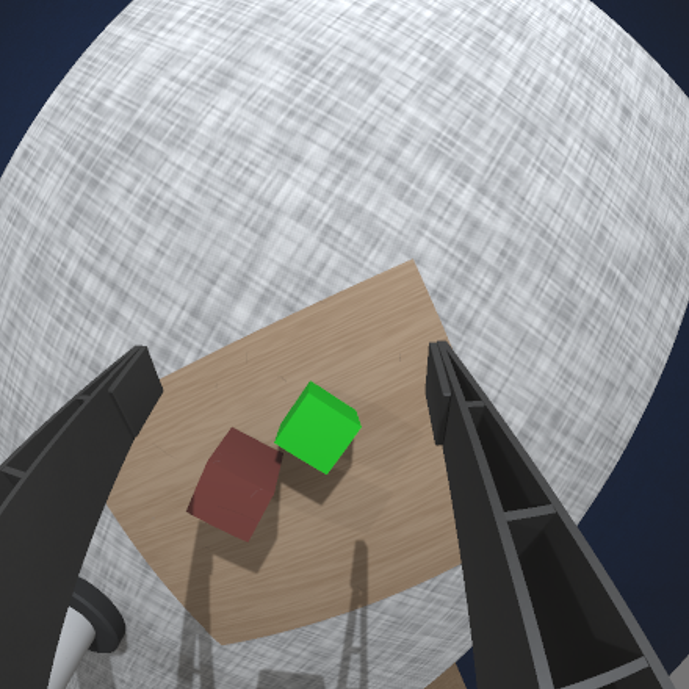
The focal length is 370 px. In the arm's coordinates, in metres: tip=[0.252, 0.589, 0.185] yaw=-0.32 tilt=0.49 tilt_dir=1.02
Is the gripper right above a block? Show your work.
Block: at (318, 428)
Spot straight below the gripper: (300, 338)
Error right in the picture ≈ 0.009 m
Error up in the picture ≈ -0.043 m
Picture right, in the arm's axes = (cos(yaw), sin(yaw)) = (cos(-0.32), sin(-0.32)) = (0.949, -0.315)
Picture up, in the arm's axes = (-sin(yaw), cos(yaw)) = (0.315, 0.949)
Move = error right × picture right + error up × picture up = 0.009 × (0.949, -0.315) + (-0.043) × (0.315, 0.949) = (-0.005, -0.044) m
Target = tip + move = (0.252, 0.589) + (-0.005, -0.044) = (0.247, 0.545) m
Length of the move = √((-0.005)² + (-0.044)²) = 0.044 m
Lined up (within 0.02 m)? 0.044 ≥ 0.02, so no
